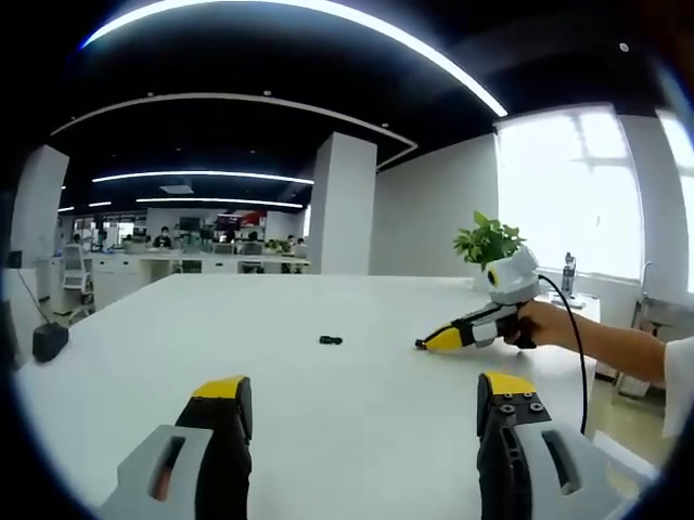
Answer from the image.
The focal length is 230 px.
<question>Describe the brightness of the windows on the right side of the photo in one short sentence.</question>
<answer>The windows are overexposed and glow bright white.</answer>
<question>Quick one: depth of the white table at (325, 412) (feet)?</question>
<answer>0.5</answer>
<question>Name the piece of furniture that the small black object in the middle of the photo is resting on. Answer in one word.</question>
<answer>Table</answer>
<question>Range to the potted plant at (490, 239) (feet)?</question>
<answer>2.9</answer>
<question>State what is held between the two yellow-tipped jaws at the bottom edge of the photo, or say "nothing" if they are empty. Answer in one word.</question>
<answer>Nothing</answer>
